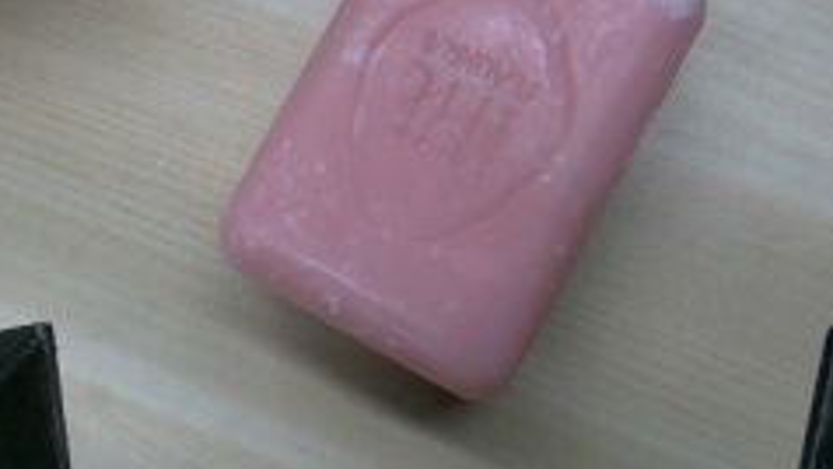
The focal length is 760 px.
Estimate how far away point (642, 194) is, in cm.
14.4
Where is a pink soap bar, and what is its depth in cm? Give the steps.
Location: (484, 85)
Edge pixels: (321, 43), (604, 197)
Size in pixels = sqrt((604 - 321)^2 + (197 - 43)^2) = 322 px
Actual size ≈ 5.1 cm
Depth = focal length * actual size / size in pixels = 760 * 5.1 / 322 = 12.0 cm
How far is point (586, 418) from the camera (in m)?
0.144
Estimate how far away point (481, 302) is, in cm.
11.6
